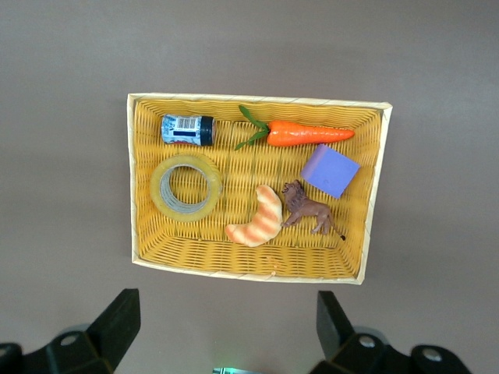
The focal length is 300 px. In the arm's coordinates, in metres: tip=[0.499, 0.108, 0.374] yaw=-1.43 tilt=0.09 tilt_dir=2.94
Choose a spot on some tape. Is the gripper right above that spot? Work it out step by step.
Tape: pixel (175, 209)
Spot straight below the gripper: (249, 179)
Offset right in the picture ~ -0.121 m
Offset up in the picture ~ -0.044 m
Picture right, in the arm's axes = (cos(yaw), sin(yaw)) = (cos(-1.43), sin(-1.43)) = (0.140, -0.990)
Picture up, in the arm's axes = (-sin(yaw), cos(yaw)) = (0.990, 0.140)
Move = offset right * picture right + offset up * picture up = -0.121 * (0.140, -0.990) + (-0.044) * (0.990, 0.140) = (-0.060, 0.114) m
New position = tip + move = (0.499, 0.108) + (-0.060, 0.114) = (0.439, 0.222) m
Length of the move = sqrt((-0.060)**2 + 0.114**2) = 0.129 m
Lined up (within 0.02 m)? 0.129 >= 0.02, so no
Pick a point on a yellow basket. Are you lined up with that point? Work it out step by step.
Yellow basket: pixel (299, 256)
Spot straight below the gripper: (249, 179)
Offset right in the picture ~ 0.086 m
Offset up in the picture ~ -0.135 m
Picture right, in the arm's axes = (cos(yaw), sin(yaw)) = (cos(-1.43), sin(-1.43)) = (0.140, -0.990)
Picture up, in the arm's axes = (-sin(yaw), cos(yaw)) = (0.990, 0.140)
Move = offset right * picture right + offset up * picture up = 0.086 * (0.140, -0.990) + (-0.135) * (0.990, 0.140) = (-0.122, -0.104) m
New position = tip + move = (0.499, 0.108) + (-0.122, -0.104) = (0.377, 0.004) m
Length of the move = sqrt((-0.122)**2 + (-0.104)**2) = 0.160 m
Lined up (within 0.02 m)? 0.160 >= 0.02, so no
